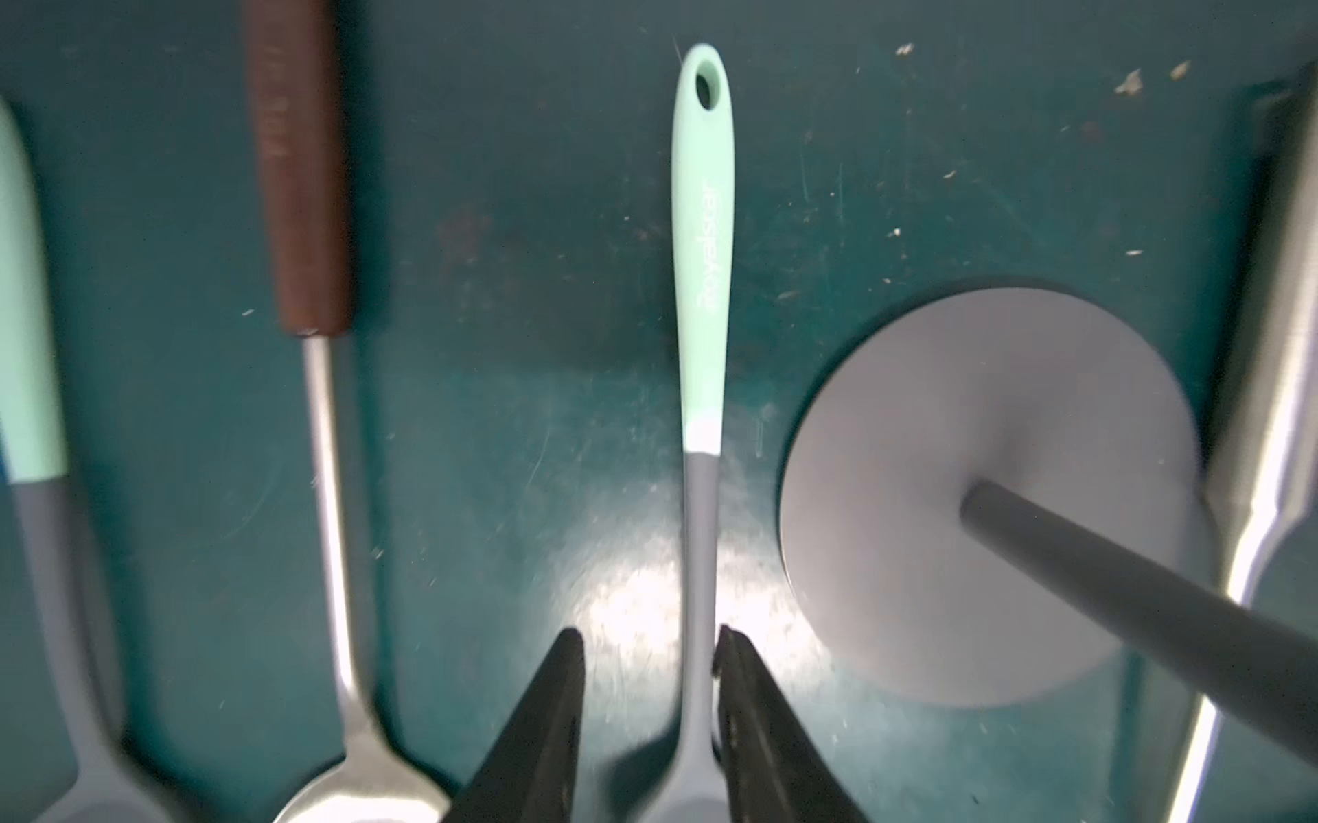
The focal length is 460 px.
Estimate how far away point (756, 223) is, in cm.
14.6
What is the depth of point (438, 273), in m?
0.15
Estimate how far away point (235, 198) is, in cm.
14.7
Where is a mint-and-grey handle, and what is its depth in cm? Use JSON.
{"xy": [702, 112], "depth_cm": 13.4}
